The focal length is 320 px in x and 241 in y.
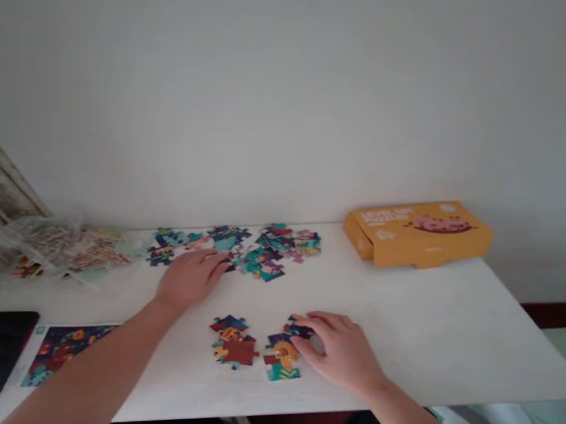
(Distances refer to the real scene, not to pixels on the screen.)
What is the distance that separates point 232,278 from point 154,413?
0.29m

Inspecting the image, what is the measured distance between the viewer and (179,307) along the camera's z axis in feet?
1.39

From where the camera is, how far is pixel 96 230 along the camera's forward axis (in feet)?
1.99

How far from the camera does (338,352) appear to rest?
38.5 cm

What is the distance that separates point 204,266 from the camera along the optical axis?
0.48 m

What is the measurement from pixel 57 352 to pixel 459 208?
30.99 inches

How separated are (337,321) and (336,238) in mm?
262

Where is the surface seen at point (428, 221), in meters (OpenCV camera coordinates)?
(0.268, 0.030, 0.640)

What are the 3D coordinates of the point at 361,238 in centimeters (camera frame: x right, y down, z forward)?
(14.2, 7.1, 61.1)

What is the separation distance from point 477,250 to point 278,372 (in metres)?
0.47

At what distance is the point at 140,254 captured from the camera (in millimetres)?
576

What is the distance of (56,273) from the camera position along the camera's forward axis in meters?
0.47

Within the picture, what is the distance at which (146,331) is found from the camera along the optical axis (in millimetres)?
360

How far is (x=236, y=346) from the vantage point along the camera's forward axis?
420mm

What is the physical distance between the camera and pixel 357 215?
0.65m

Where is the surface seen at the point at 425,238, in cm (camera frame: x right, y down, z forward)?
(25.3, 6.8, 60.6)

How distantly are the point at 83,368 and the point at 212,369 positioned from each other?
0.19 m
